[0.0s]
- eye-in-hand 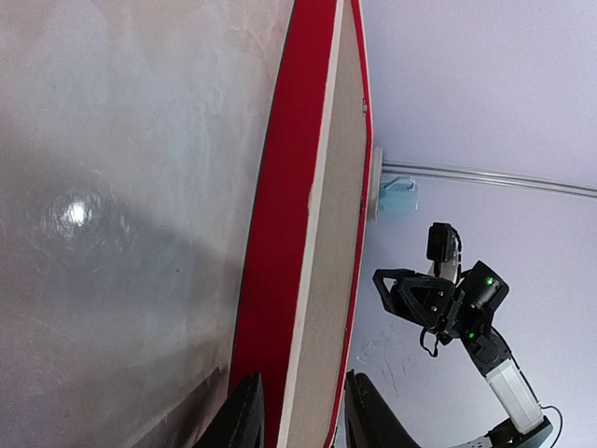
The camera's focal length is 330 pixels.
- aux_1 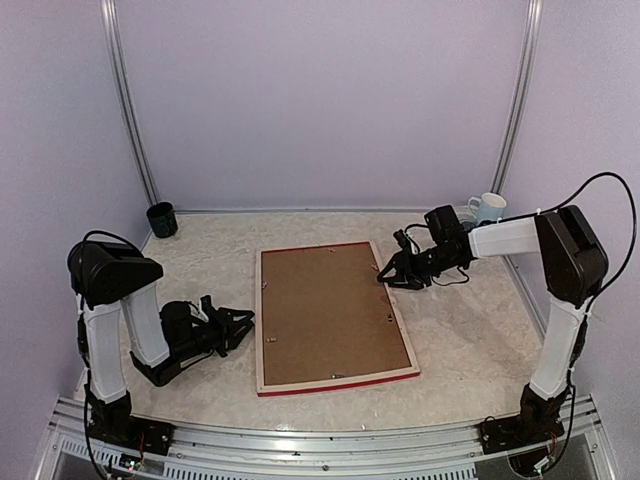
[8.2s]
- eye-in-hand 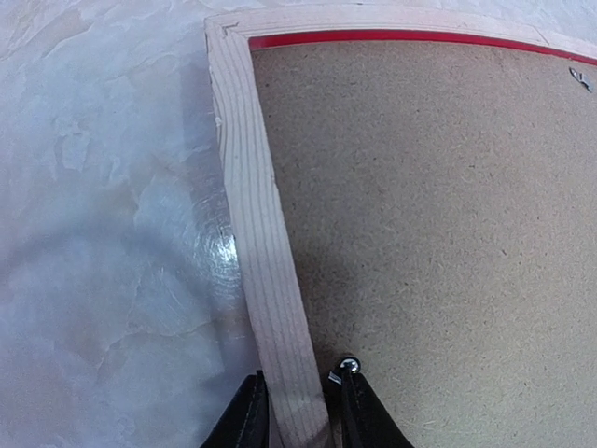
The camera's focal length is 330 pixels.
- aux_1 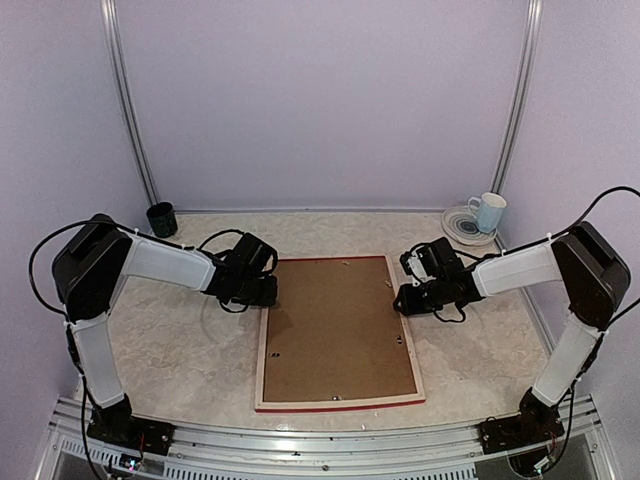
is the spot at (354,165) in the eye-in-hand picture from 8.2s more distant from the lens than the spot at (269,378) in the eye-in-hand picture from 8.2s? yes
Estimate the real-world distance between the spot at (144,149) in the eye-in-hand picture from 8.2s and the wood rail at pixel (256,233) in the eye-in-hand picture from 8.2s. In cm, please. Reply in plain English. It's about 6 cm.
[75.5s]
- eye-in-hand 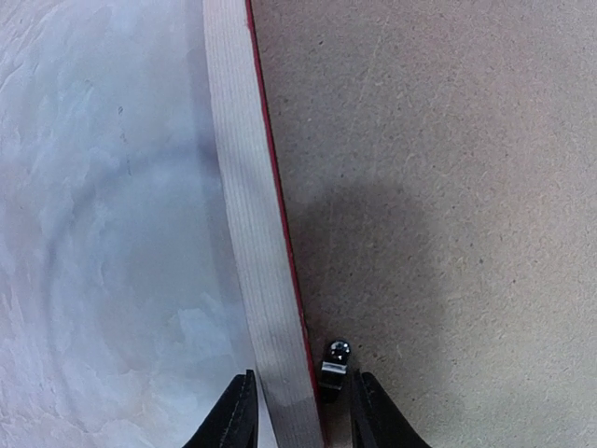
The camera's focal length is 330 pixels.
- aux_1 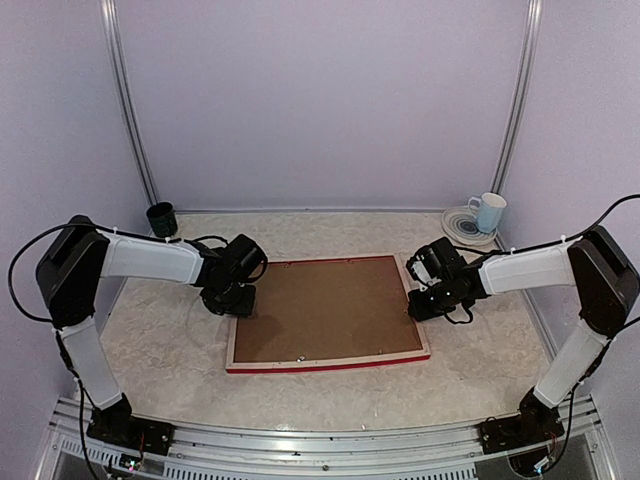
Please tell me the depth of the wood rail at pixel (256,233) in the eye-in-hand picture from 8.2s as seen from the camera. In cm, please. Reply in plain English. That's 10 cm.
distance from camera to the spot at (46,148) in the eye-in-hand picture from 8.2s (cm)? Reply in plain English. 11 cm or so.
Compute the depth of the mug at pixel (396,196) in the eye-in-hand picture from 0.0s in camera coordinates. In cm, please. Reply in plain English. Roughly 78 cm.
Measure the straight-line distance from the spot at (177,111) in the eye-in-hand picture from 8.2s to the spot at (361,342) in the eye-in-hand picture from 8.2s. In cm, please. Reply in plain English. approx 11 cm
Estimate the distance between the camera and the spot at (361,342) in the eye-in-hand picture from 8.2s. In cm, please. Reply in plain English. Close to 10 cm.
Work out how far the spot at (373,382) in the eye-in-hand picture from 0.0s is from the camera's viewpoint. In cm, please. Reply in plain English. Roughly 78 cm.
